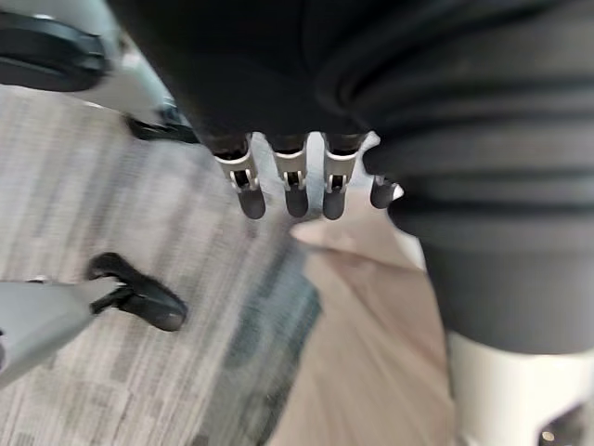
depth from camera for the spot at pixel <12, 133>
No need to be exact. 46 cm.
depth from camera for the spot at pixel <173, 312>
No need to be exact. 53 cm.
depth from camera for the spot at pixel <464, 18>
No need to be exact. 4 cm.
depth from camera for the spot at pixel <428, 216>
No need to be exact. 7 cm.
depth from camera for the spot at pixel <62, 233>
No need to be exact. 50 cm.
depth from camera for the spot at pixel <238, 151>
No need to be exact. 12 cm.
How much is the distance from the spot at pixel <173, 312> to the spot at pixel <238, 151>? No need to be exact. 51 cm.
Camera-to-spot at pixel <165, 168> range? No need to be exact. 51 cm.
